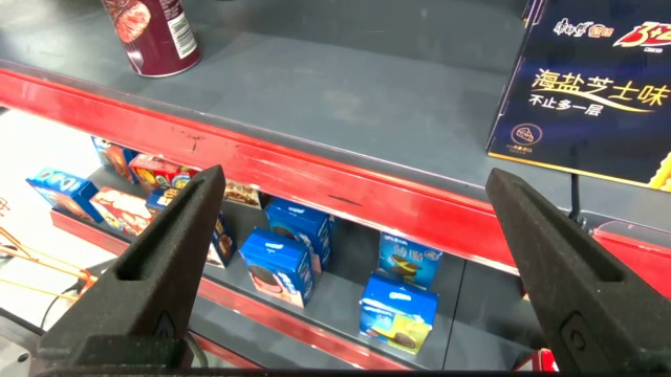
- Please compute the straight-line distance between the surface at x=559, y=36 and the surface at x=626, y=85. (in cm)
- 4 cm
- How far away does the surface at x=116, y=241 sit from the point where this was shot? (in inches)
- 26 in
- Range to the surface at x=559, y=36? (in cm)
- 18 cm
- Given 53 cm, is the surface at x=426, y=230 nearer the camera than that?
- Yes
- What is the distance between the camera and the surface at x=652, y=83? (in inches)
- 7 in
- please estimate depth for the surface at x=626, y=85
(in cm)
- 18 cm
